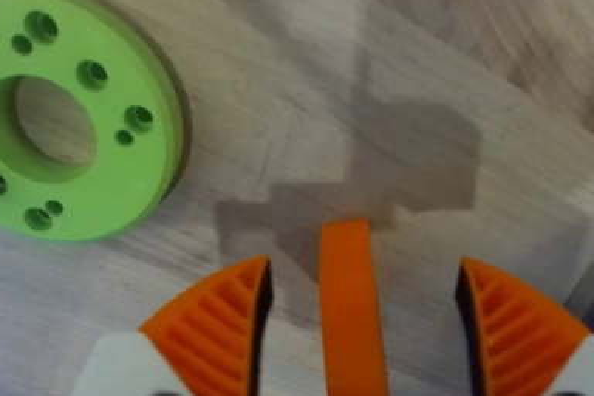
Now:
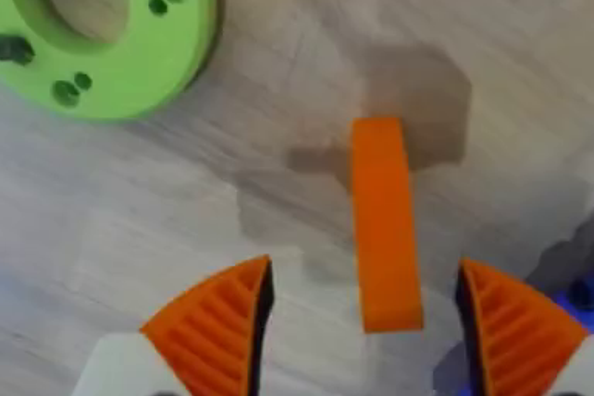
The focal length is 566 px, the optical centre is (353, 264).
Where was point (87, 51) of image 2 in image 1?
[57, 181]
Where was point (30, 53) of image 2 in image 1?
[2, 186]
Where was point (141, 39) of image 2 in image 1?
[110, 166]
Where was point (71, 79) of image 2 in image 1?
[43, 206]
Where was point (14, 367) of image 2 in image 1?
out of view
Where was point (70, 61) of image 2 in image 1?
[41, 190]
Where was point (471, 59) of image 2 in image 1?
[433, 163]
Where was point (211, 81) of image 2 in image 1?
[181, 194]
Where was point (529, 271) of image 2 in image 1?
hidden
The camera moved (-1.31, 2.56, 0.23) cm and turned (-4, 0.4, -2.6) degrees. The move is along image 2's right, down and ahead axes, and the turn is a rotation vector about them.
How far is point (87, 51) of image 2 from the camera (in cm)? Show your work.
Match in image 1: (57, 181)
Lens distortion: small
Corrected for the turn = (57, 181) rotated by (4, -0.4, 2.6) degrees = (53, 126)
Disparity in y = 126 - 51 = 75 px
Pixels from centre = 126 - 264 = -138 px
Depth = (focal length · move down - pixels from centre · move ahead) / disparity = (566 · 2.56 - (-138) · 0.23) / 75 = (1448.96 - (-31.74)) / 75 = 1480.7 / 75 = 19.7 cm
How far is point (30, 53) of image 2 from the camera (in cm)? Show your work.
Match in image 1: (2, 186)
Lens distortion: small
Corrected for the turn = (2, 186) rotated by (4, -0.4, 2.6) degrees = (-3, 129)
Disparity in y = 129 - 53 = 76 px
Pixels from centre = 129 - 264 = -135 px
Depth = (focal length · move down - pixels from centre · move ahead) / disparity = (566 · 2.56 - (-135) · 0.23) / 76 = (1448.96 - (-31.05)) / 76 = 1480.01 / 76 = 19.5 cm
